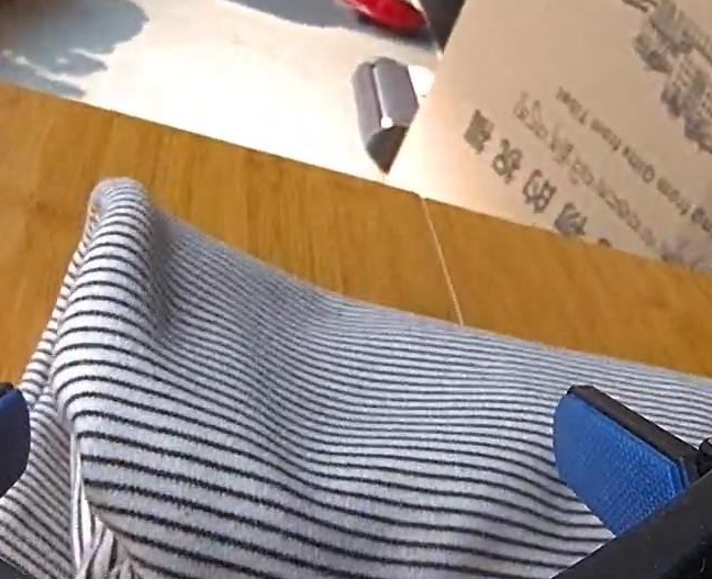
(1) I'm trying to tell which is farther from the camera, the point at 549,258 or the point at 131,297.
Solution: The point at 549,258.
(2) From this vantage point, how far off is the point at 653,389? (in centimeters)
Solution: 24.3 cm.
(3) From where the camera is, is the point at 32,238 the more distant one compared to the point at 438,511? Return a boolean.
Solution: True
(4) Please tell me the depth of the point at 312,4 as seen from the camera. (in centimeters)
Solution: 209.3 cm.
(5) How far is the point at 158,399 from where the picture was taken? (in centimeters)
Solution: 14.7 cm.
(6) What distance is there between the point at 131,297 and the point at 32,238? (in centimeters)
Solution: 12.6 cm.
